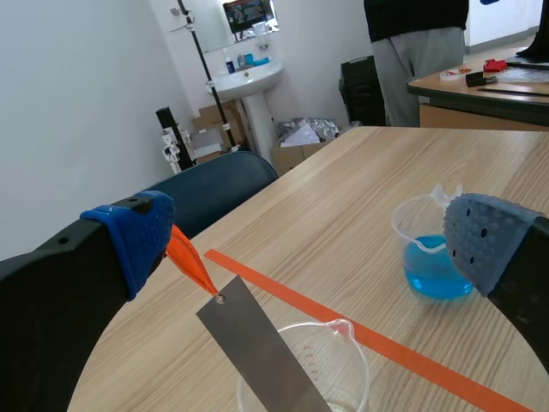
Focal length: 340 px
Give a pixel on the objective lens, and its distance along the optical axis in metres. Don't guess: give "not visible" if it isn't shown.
not visible
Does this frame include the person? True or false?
True
